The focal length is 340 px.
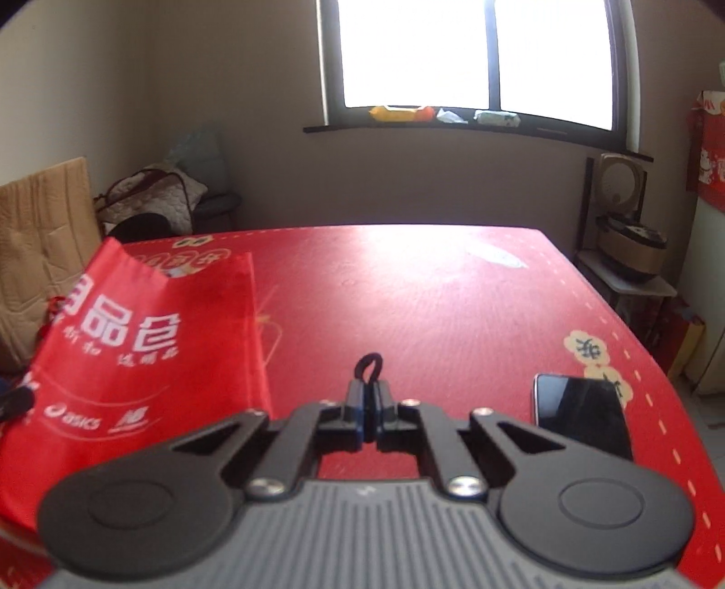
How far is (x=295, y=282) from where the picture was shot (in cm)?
43.9

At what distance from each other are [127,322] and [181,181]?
98.8 cm

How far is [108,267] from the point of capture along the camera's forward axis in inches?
13.78

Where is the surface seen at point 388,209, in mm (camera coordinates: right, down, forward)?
(100, -427, 1380)

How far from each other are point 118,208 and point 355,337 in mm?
1122

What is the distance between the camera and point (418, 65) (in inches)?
46.13

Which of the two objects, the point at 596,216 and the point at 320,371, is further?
the point at 596,216

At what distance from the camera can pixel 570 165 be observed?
119.8 centimetres

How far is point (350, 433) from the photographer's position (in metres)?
0.091

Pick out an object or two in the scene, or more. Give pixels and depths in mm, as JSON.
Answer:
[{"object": "red patterned table", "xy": [431, 295], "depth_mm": 393}, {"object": "phone", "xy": [584, 415], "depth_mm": 209}]

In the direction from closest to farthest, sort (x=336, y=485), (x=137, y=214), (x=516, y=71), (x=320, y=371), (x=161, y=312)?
1. (x=336, y=485)
2. (x=320, y=371)
3. (x=161, y=312)
4. (x=137, y=214)
5. (x=516, y=71)

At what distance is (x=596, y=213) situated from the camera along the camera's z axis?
4.104ft

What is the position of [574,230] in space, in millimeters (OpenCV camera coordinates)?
(992, -376, 1335)

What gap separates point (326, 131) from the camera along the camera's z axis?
1246mm

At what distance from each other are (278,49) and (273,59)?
0.170 feet

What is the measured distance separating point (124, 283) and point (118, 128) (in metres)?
1.281

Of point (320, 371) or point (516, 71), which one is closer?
point (320, 371)

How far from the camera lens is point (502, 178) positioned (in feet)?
4.172
